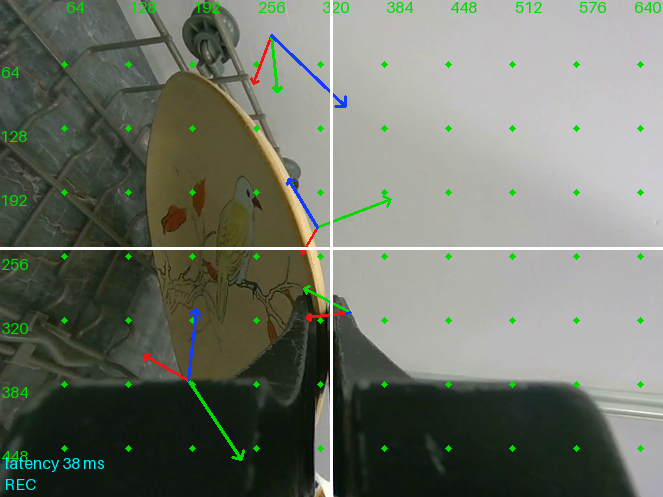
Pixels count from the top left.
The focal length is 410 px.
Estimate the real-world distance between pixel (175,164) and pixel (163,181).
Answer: 0.021m
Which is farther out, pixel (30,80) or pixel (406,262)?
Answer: Pixel (406,262)
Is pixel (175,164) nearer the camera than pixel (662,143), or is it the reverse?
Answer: Pixel (175,164)
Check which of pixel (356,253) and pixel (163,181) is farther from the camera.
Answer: Pixel (356,253)
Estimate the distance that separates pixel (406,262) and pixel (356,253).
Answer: 0.057m
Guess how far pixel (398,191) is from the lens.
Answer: 0.383m
